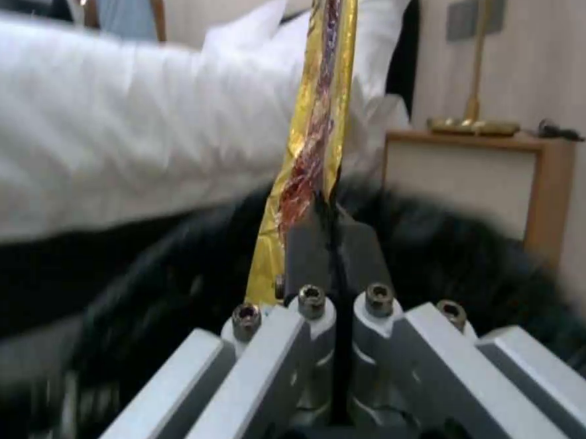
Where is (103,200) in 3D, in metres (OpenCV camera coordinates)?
(-0.313, -0.023, 0.535)

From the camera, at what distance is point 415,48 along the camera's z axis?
1.196m

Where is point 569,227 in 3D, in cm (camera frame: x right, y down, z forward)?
(78.5, 1.7, 90.7)

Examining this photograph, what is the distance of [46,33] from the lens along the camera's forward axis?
498 millimetres

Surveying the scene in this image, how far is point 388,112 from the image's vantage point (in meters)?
1.145

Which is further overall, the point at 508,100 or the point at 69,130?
the point at 508,100

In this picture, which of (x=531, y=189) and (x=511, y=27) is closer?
(x=531, y=189)

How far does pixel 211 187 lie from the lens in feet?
2.195

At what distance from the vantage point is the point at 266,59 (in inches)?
30.23

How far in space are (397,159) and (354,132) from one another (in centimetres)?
17.9

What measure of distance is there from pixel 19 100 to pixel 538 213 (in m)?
0.968

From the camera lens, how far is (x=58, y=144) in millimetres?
475

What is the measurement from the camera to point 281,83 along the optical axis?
75.3 centimetres

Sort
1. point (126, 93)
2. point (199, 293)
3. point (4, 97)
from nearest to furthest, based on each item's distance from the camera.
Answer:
point (199, 293), point (4, 97), point (126, 93)

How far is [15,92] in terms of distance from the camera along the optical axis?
44.3 cm

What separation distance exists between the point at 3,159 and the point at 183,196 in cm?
26.5

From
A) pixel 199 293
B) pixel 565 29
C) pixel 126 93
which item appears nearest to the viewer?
pixel 199 293

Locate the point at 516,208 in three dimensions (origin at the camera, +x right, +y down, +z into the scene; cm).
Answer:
(50.0, -1.8, 71.5)

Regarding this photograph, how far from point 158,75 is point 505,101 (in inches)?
39.51

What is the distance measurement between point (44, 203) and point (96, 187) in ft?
0.230

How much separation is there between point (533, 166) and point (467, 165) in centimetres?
13.5

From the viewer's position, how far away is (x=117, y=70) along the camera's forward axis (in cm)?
54.1
